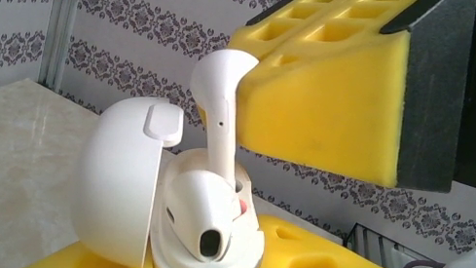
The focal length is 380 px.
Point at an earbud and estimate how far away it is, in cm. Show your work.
Pixel: (218, 73)
Endpoints: (208, 157), (228, 48)
Size in pixels = √((228 − 208)² + (157 − 48)²) = 111 px
Real size ≈ 2.5 cm
Depth = focal length × real size ÷ size in pixels = 380 × 2.5 ÷ 111 = 8.6 cm
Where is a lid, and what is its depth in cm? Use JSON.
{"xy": [121, 163], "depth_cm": 6.3}
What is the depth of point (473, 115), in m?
0.12
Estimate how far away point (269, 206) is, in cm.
68.8
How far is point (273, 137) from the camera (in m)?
0.09
